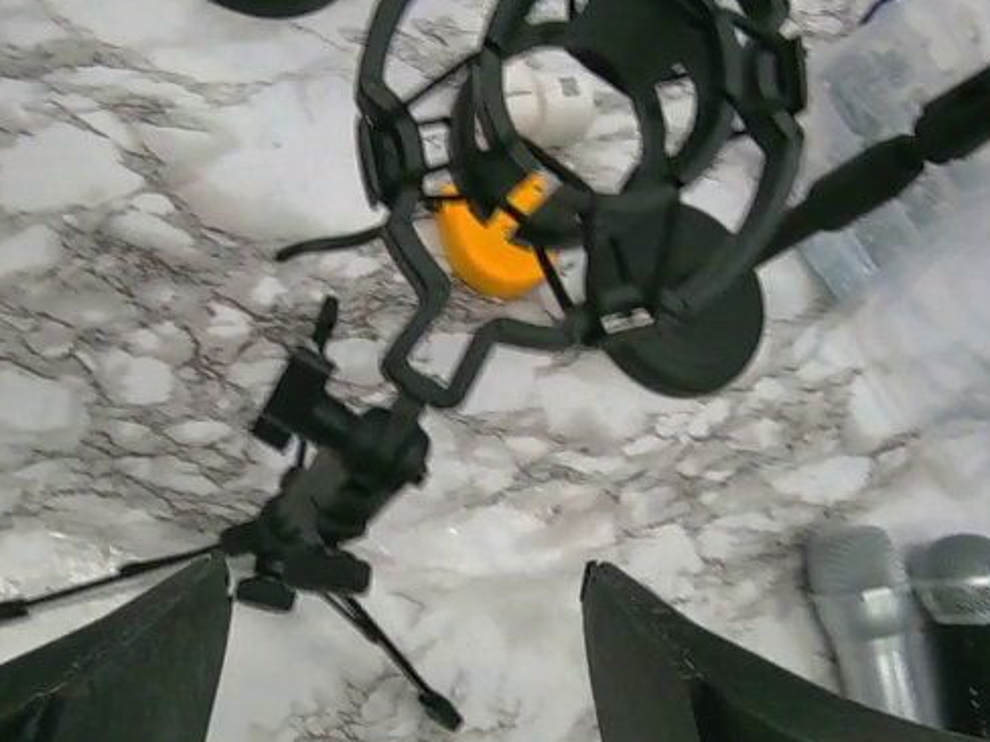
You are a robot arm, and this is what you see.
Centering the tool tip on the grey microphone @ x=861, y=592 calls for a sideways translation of 218mm to the right.
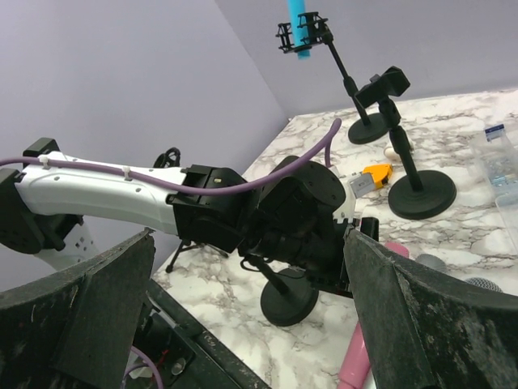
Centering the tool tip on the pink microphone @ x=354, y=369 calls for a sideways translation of 121mm to the right.
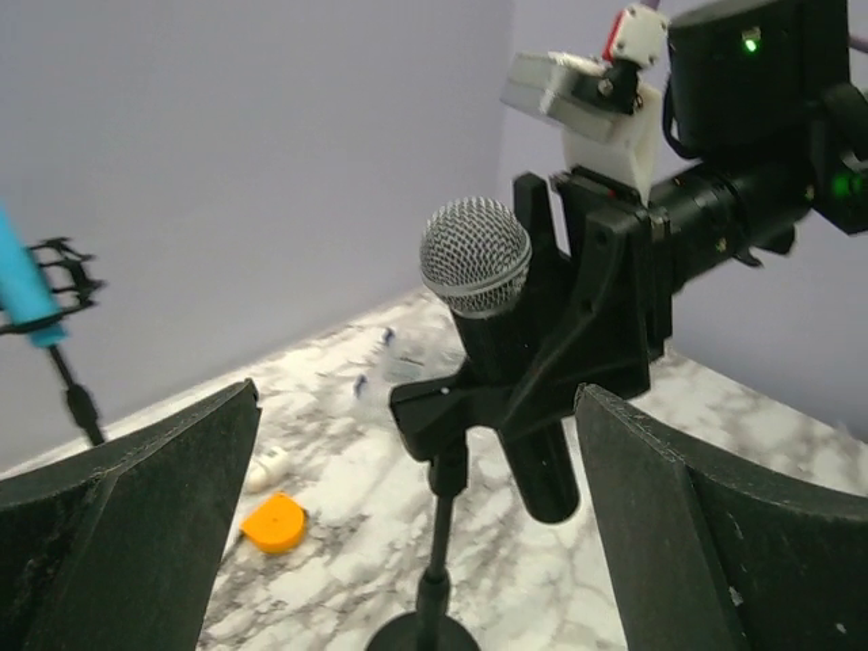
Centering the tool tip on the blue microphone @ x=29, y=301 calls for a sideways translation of 296mm to the left.
